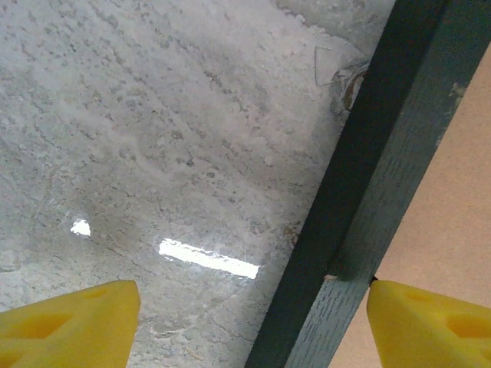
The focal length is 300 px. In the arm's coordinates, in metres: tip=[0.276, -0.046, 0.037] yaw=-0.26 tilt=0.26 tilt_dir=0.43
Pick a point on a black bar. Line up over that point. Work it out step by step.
Black bar: at (432, 40)
Where the gripper would land: (239, 256)
Error right in the picture ~ 0.050 m
Error up in the picture ~ 0.074 m
Picture right, in the arm's axes = (cos(yaw), sin(yaw)) = (cos(-0.26), sin(-0.26)) = (0.966, -0.257)
Picture up, in the arm's axes = (-sin(yaw), cos(yaw)) = (0.257, 0.966)
Move = error right * picture right + error up * picture up = 0.050 * (0.966, -0.257) + 0.074 * (0.257, 0.966) = (0.067, 0.059) m
New position = tip + move = (0.276, -0.046) + (0.067, 0.059) = (0.343, 0.013) m
Distance to move = sqrt(0.067**2 + 0.059**2) = 0.089 m
Already lined up (within 0.02 m)? 0.089 >= 0.02, so no
